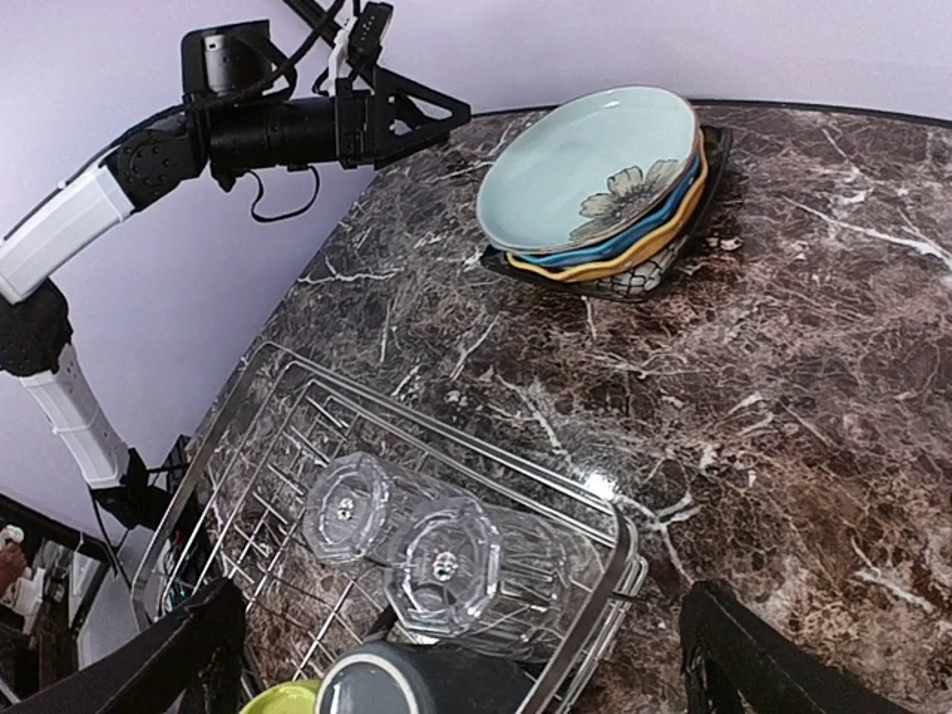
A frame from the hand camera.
- sideways move to the black floral plate near (632, 286): Right 12.0 cm
- fingertips → the pale teal plate near (600, 159): 38.3 cm
- end effector approach distance the black floral plate near (632, 286): 27.3 cm
